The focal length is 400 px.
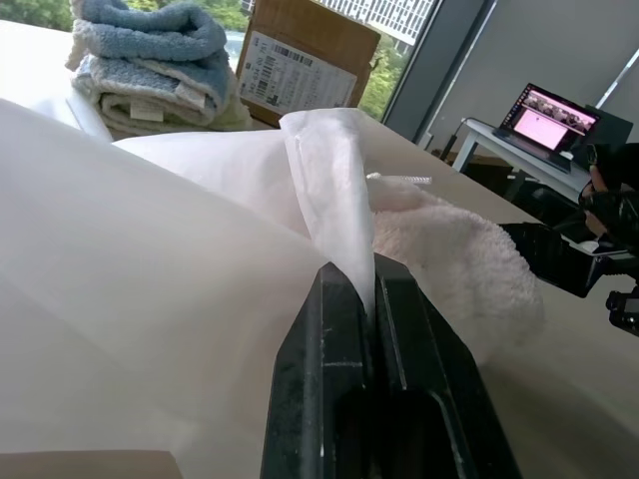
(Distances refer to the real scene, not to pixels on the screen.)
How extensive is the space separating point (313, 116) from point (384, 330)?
6.8 centimetres

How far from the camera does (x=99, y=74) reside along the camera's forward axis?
350 mm

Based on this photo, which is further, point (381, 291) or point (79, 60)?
point (79, 60)

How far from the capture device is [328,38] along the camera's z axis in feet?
1.61

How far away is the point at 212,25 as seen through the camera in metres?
0.39

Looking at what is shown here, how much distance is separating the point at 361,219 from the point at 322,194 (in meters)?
0.01

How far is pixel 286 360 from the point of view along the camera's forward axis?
64 millimetres

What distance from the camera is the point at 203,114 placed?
0.39 m

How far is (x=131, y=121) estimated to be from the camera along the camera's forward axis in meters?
0.38

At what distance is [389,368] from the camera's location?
0.201 feet

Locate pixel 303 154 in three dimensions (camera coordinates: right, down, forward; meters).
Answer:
(-0.005, -0.023, 0.102)

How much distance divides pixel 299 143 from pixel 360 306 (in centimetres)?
5.2

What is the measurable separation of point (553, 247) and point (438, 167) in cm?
43.0

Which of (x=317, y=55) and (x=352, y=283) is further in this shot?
(x=317, y=55)

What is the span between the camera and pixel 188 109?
38.5 centimetres

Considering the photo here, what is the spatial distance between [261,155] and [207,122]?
1.044 feet

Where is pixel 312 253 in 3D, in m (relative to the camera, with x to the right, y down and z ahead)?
(-0.002, 0.003, 0.096)

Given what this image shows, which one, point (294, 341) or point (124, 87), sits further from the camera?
point (124, 87)

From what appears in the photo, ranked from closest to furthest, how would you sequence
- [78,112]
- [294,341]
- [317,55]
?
[294,341] < [78,112] < [317,55]

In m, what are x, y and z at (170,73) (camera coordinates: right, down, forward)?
(-0.144, -0.163, 0.374)

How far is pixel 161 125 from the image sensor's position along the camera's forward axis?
390 mm

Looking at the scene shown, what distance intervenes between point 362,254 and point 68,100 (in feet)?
1.24

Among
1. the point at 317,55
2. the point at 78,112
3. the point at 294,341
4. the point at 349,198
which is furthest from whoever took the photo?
the point at 317,55
